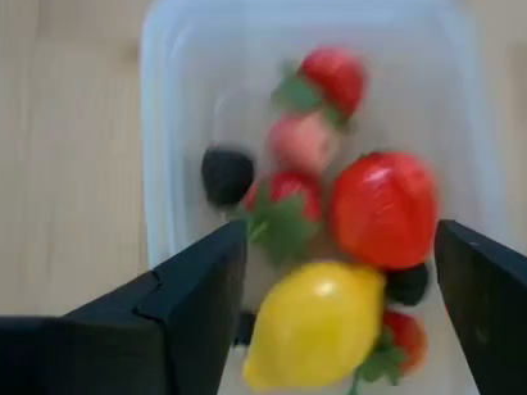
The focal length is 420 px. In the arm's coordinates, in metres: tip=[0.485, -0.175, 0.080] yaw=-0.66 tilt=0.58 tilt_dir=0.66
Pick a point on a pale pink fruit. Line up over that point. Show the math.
Pale pink fruit: at (303, 139)
Spot straight below the gripper: (307, 248)
Error right in the picture ≈ -0.004 m
Error up in the picture ≈ 0.043 m
Picture right, in the arm's axes = (cos(yaw), sin(yaw)) = (cos(-0.66), sin(-0.66)) = (0.790, -0.613)
Picture up, in the arm's axes = (-sin(yaw), cos(yaw)) = (0.613, 0.790)
Move = error right * picture right + error up * picture up = -0.004 * (0.790, -0.613) + 0.043 * (0.613, 0.790) = (0.023, 0.036) m
Goal = tip + move = (0.485, -0.175) + (0.023, 0.036) = (0.508, -0.139) m
Distance to move = sqrt(0.023^2 + 0.036^2) = 0.043 m
Lined up before moving (within 0.02 m)? 0.043 >= 0.02, so no
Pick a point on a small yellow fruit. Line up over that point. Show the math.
Small yellow fruit: at (317, 331)
Spot straight below the gripper: (307, 248)
Error right in the picture ≈ -0.001 m
Error up in the picture ≈ -0.028 m
Picture right, in the arm's axes = (cos(yaw), sin(yaw)) = (cos(-0.66), sin(-0.66)) = (0.790, -0.613)
Picture up, in the arm's axes = (-sin(yaw), cos(yaw)) = (0.613, 0.790)
Move = error right * picture right + error up * picture up = -0.001 * (0.790, -0.613) + (-0.028) * (0.613, 0.790) = (-0.018, -0.022) m
Goal = tip + move = (0.485, -0.175) + (-0.018, -0.022) = (0.467, -0.197) m
Distance to move = sqrt((-0.018)^2 + (-0.022)^2) = 0.028 m
Lined up before moving (within 0.02 m)? 0.028 >= 0.02, so no
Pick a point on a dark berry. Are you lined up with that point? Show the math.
Dark berry: at (228, 169)
Spot straight below the gripper: (307, 248)
Error right in the picture ≈ -0.033 m
Error up in the picture ≈ 0.033 m
Picture right, in the arm's axes = (cos(yaw), sin(yaw)) = (cos(-0.66), sin(-0.66)) = (0.790, -0.613)
Picture up, in the arm's axes = (-sin(yaw), cos(yaw)) = (0.613, 0.790)
Move = error right * picture right + error up * picture up = -0.033 * (0.790, -0.613) + 0.033 * (0.613, 0.790) = (-0.006, 0.046) m
Goal = tip + move = (0.485, -0.175) + (-0.006, 0.046) = (0.479, -0.129) m
Distance to move = sqrt((-0.006)^2 + 0.046^2) = 0.046 m
Lined up (within 0.02 m)? 0.046 >= 0.02, so no
